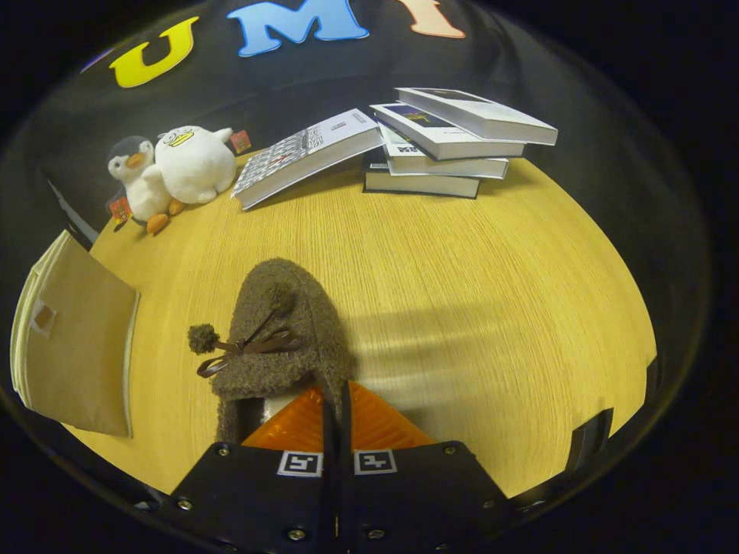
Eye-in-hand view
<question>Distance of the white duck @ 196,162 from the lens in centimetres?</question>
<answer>Approx. 32.8 centimeters.</answer>
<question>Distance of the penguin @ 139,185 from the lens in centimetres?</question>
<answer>Approx. 29.3 centimeters.</answer>
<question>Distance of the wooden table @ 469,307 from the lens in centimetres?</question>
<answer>Approx. 23.4 centimeters.</answer>
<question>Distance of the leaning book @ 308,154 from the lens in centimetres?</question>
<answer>Approx. 30.1 centimeters.</answer>
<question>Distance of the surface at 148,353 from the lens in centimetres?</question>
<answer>Approx. 22.1 centimeters.</answer>
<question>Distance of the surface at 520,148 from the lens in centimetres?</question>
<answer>Approx. 25.9 centimeters.</answer>
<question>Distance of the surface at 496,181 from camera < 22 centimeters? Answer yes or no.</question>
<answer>No.</answer>
